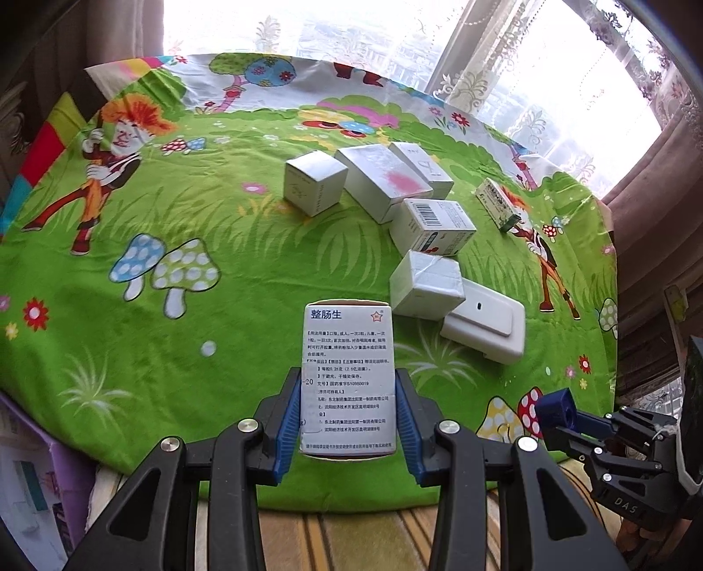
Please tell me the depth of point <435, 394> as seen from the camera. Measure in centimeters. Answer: Point <435, 394> sits about 18.6 cm away.
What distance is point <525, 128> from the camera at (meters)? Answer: Roughly 0.449 m.
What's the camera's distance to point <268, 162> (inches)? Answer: 10.3 in, roughly.
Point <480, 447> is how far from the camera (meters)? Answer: I'd estimate 0.065 m.
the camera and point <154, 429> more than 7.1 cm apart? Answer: Yes.
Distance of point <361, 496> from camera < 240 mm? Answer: Yes.
